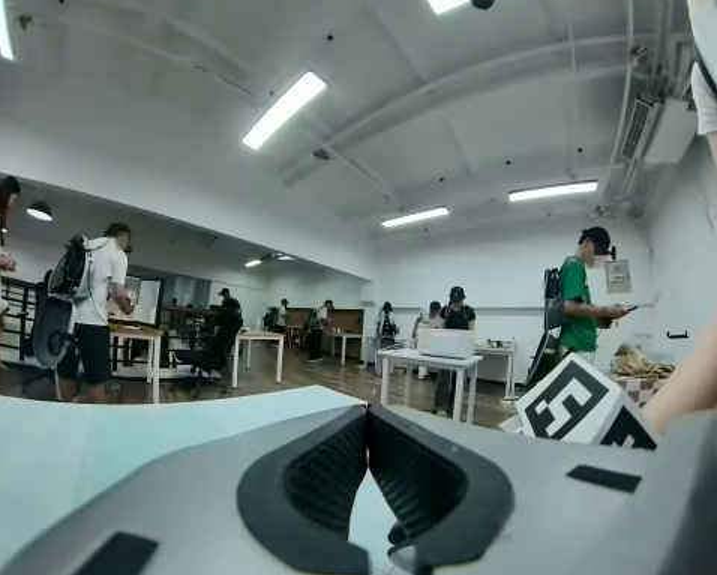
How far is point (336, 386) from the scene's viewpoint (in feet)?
10.510

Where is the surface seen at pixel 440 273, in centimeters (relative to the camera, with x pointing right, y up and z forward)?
(171.1, 29.0, 458.7)

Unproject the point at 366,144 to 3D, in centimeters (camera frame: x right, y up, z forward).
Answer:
(11.4, 207.0, 299.4)

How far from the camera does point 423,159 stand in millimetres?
3146

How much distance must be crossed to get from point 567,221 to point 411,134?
125.23 inches

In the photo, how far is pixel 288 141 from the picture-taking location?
3007 millimetres

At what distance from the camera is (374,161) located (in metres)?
3.321

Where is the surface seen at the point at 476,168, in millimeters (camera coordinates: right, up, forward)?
(1811, 1851, 3064)

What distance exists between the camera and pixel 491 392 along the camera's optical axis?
10.022 ft

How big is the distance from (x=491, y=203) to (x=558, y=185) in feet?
4.913

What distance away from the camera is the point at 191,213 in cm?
265.7

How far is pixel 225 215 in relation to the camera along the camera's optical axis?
303.2cm

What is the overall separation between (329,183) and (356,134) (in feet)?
4.164

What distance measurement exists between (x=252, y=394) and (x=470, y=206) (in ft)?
15.158

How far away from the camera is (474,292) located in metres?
4.099

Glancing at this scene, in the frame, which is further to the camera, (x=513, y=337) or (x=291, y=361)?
(x=291, y=361)

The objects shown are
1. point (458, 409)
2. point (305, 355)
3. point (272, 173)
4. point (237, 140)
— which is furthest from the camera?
point (305, 355)

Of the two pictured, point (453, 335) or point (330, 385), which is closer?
point (453, 335)

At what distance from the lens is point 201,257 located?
5.227 metres

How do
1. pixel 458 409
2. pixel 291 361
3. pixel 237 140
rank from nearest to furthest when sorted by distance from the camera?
1. pixel 458 409
2. pixel 237 140
3. pixel 291 361

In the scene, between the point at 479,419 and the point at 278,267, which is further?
the point at 278,267

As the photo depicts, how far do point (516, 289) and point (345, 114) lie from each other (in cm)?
393.2

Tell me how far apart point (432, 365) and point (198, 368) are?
2641 mm
